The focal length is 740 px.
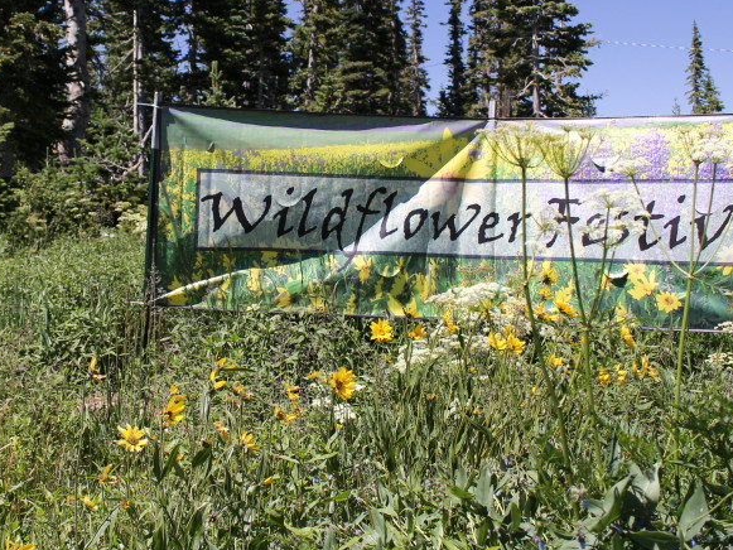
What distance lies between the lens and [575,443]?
2.51m

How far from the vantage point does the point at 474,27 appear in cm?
5301

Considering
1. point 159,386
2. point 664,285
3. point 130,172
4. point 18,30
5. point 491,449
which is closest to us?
point 491,449

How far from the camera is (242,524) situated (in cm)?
239

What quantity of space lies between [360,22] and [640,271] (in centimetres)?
3495

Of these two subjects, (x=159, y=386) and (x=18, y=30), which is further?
(x=18, y=30)

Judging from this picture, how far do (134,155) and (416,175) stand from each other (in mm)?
11533

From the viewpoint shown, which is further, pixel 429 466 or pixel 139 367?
pixel 139 367

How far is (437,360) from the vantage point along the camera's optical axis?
3551mm

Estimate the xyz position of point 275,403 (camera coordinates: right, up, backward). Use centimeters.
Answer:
(-45, -62, -363)

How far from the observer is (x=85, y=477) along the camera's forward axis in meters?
3.03

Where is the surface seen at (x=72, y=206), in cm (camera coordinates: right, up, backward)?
(-485, 112, -1167)

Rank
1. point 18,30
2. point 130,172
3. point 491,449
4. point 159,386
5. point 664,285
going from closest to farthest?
point 491,449
point 159,386
point 664,285
point 130,172
point 18,30

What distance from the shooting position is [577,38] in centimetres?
3682

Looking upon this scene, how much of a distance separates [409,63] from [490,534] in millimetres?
51239

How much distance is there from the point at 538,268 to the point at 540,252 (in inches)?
13.2

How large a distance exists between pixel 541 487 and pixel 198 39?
3461cm

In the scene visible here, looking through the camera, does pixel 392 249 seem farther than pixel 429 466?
Yes

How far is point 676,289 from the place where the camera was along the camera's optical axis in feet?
17.0

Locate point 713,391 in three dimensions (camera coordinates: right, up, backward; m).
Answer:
(0.99, -0.33, -2.28)

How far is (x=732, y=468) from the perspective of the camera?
7.06 ft

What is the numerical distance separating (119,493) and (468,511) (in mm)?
1260

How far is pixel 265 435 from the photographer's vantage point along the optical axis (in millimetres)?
3007
